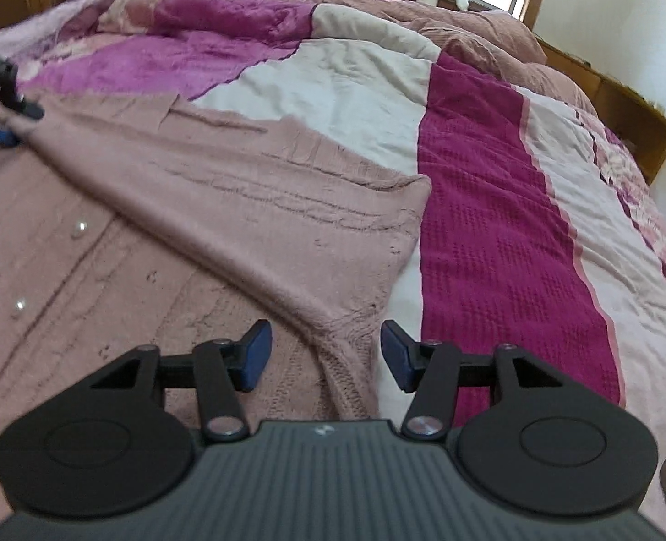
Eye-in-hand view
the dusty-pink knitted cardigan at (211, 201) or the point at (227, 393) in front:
The point at (227, 393)
